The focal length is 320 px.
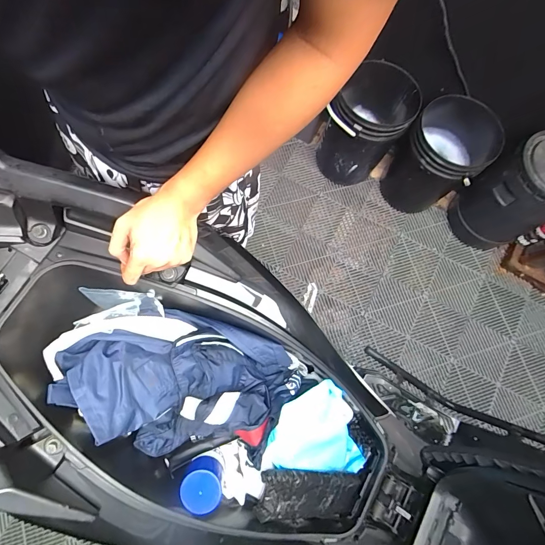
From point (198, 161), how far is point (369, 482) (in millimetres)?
648

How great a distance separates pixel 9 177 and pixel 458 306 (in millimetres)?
1515

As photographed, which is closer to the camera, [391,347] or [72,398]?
[72,398]

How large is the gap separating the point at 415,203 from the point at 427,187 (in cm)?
11.1

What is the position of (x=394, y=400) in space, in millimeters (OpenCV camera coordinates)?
(364, 384, 976)

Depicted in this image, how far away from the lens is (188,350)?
0.530 metres

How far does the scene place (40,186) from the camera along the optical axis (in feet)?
1.366

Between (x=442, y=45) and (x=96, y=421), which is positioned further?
(x=442, y=45)

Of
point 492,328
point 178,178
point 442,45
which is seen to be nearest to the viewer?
point 178,178

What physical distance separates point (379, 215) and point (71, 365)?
4.399 ft

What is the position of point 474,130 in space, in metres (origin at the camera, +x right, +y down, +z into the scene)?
(0.720, -0.507, 1.191)

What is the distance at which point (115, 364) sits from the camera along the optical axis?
1.592ft

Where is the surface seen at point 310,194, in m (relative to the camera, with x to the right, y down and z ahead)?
(0.163, -0.347, 1.451)

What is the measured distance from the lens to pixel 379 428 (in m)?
0.618

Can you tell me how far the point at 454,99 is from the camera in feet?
3.863

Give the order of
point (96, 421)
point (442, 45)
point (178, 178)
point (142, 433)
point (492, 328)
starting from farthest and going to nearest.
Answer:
point (492, 328) > point (442, 45) > point (142, 433) > point (96, 421) > point (178, 178)

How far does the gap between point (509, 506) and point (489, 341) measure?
1021mm

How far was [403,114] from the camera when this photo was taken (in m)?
1.275

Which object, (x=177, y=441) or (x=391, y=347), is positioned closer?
(x=177, y=441)

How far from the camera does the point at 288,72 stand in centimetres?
29.2

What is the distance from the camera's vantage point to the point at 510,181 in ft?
3.707

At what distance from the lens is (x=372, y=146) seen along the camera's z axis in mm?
1226

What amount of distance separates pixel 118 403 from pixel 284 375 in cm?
29.7
